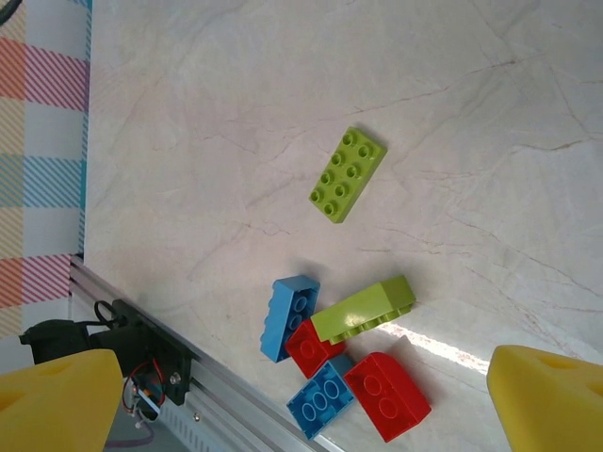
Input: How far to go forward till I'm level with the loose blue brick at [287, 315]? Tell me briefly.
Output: 15.1cm in the pointing direction.
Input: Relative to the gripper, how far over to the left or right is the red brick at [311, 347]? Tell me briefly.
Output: Probably 0.8cm right.
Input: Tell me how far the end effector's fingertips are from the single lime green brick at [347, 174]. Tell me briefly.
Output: approx 18.3cm
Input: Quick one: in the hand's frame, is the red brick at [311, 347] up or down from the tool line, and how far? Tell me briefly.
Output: It's 12.7cm down.
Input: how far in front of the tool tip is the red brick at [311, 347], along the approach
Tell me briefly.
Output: 13.7cm or so.
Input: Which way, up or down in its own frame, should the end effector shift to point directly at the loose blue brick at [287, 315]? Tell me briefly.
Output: Move the gripper down.
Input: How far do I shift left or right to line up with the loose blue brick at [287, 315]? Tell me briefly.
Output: About 0.9cm left, I think.
